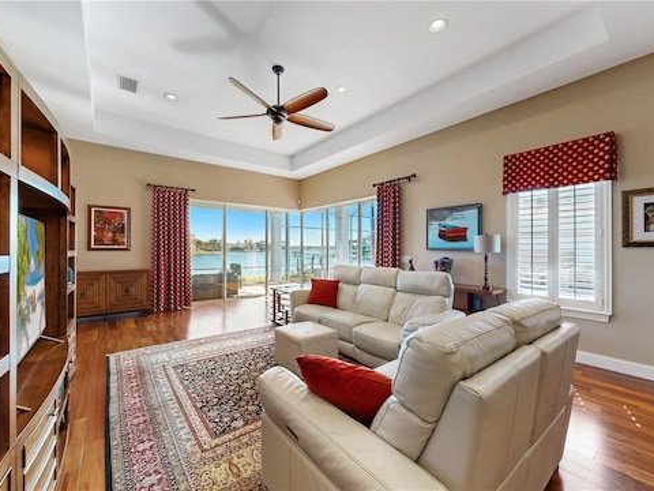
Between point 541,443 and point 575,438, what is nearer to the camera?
point 541,443

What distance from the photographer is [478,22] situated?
112 inches

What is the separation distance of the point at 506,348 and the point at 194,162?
20.5 feet

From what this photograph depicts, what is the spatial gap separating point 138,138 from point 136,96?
1015mm

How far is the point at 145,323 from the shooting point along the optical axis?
4648mm

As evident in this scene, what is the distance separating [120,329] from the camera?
14.2 ft

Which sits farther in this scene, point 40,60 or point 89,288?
point 89,288

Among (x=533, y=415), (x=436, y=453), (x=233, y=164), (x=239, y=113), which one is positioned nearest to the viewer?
(x=436, y=453)

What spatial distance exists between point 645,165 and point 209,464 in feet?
14.6

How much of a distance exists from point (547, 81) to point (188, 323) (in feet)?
18.3

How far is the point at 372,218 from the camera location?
20.2 ft

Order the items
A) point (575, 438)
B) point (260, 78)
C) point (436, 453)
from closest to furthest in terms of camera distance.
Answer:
1. point (436, 453)
2. point (575, 438)
3. point (260, 78)

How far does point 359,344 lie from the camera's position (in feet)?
9.80

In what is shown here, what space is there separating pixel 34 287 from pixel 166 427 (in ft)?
4.05

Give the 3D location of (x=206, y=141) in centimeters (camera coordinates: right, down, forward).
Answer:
(-228, -194, 551)

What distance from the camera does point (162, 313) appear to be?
537 cm

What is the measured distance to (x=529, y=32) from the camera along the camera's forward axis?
9.95ft

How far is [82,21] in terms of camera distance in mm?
2309

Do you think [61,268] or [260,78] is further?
[260,78]

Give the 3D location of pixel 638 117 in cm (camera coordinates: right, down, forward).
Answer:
(298, -123, 313)

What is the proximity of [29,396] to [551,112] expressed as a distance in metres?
5.05

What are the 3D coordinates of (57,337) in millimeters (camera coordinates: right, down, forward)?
(-1864, 635, 1971)

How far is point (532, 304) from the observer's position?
5.15ft
